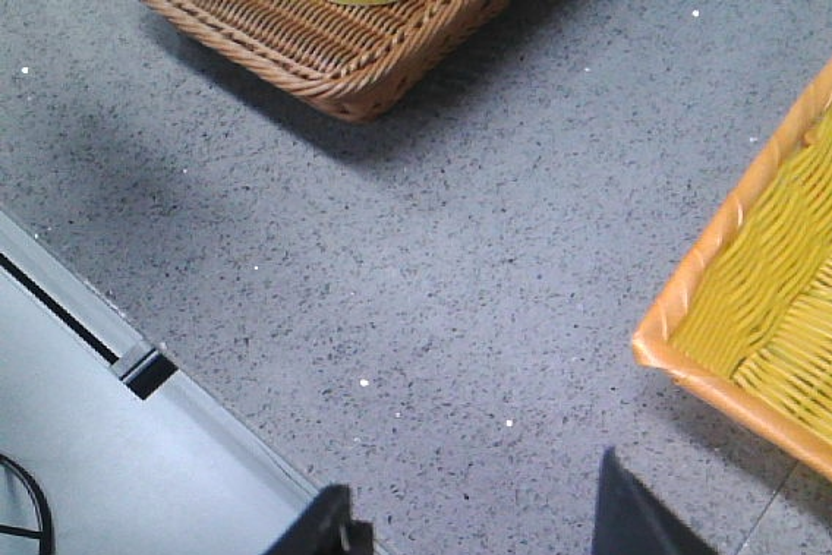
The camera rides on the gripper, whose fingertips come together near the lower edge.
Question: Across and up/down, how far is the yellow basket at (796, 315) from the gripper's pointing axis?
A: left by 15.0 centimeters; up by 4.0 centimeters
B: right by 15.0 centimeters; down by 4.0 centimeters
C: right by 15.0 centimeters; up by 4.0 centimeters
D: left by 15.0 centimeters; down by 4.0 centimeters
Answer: B

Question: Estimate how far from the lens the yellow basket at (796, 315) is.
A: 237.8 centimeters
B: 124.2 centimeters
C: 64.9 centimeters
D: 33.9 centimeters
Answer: D

